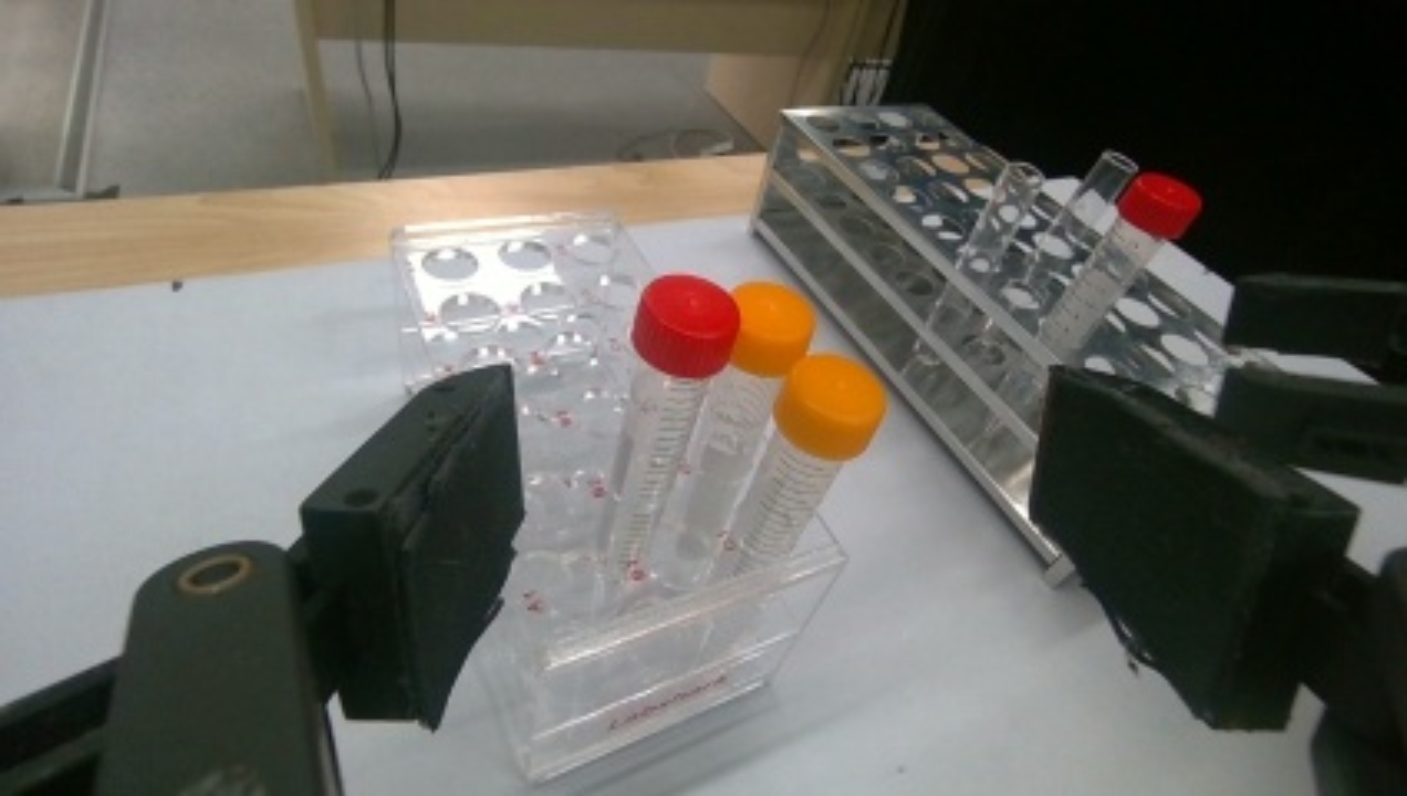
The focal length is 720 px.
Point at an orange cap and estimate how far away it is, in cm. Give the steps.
Pixel: (827, 412)
Edges: (784, 383), (873, 428)
Size in pixels = √((873 - 784)² + (428 - 383)²) = 100 px
Real size ≈ 1.9 cm
Depth = focal length · real size / size in pixels = 720 · 1.9 / 100 = 13.7 cm
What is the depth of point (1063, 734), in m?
0.233
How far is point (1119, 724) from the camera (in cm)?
23.9
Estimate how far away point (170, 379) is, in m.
0.261
